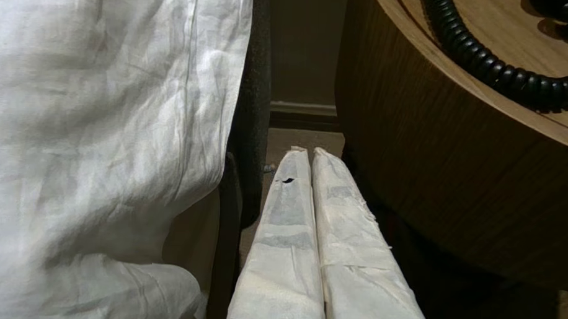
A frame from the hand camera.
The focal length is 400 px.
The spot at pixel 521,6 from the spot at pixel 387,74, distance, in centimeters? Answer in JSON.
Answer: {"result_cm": 10.1}
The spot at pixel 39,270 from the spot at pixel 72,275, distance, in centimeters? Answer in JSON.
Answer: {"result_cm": 1.7}
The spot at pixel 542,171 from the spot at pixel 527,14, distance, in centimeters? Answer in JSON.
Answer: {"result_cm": 11.7}
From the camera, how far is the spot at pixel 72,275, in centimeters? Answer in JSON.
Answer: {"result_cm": 17.1}
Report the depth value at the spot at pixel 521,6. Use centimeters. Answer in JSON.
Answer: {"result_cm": 28.8}
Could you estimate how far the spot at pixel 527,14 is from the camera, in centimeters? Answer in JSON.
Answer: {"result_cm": 28.4}
